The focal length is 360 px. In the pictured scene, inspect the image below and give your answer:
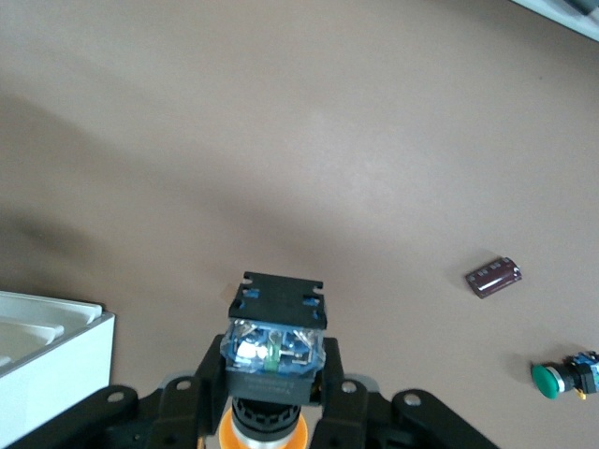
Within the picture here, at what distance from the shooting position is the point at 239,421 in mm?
149

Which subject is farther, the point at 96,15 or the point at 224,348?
the point at 96,15

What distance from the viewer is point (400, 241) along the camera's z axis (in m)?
0.44

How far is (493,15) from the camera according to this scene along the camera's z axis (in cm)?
40.9

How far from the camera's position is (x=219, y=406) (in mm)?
135

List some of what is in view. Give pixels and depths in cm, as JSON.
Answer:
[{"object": "yellow button", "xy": [275, 348], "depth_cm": 13.1}]

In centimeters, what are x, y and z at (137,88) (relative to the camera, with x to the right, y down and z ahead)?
(-20.7, -17.3, 45.1)

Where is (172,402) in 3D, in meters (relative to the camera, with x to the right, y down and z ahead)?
(-0.039, 0.054, 0.109)

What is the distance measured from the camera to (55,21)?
45.1 centimetres

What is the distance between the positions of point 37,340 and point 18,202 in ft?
0.67

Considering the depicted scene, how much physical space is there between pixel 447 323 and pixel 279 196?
0.26m

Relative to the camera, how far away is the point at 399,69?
423 mm

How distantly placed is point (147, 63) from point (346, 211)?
1.014ft

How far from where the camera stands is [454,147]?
427 millimetres

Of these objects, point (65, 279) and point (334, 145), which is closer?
point (334, 145)

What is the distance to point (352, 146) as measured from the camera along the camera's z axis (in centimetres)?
43.7

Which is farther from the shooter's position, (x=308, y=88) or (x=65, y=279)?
(x=65, y=279)

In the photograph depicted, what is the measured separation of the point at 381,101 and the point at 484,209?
0.18 m
